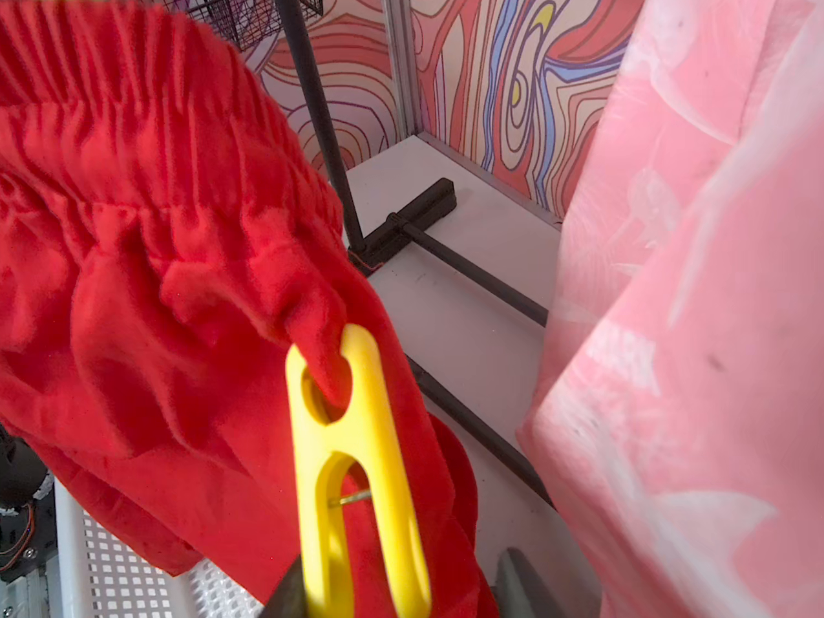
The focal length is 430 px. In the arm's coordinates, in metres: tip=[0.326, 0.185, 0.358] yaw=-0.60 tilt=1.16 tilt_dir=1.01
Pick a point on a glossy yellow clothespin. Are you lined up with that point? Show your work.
Glossy yellow clothespin: pixel (358, 437)
Where the gripper would land if lowered vertically: (407, 576)
Offset right in the picture ≈ -0.007 m
Offset up in the picture ≈ 0.015 m
Picture right, in the arm's axes = (cos(yaw), sin(yaw)) = (cos(-0.60), sin(-0.60)) = (0.825, -0.565)
Picture up, in the arm's axes = (-sin(yaw), cos(yaw)) = (0.565, 0.825)
Move = offset right × picture right + offset up × picture up = -0.007 × (0.825, -0.565) + 0.015 × (0.565, 0.825) = (0.003, 0.016) m
Goal = tip + move = (0.326, 0.185) + (0.003, 0.016) = (0.329, 0.201) m
Distance to move = √(0.003² + 0.016²) = 0.016 m
Lined up (within 0.02 m)? 0.016 < 0.02, so yes
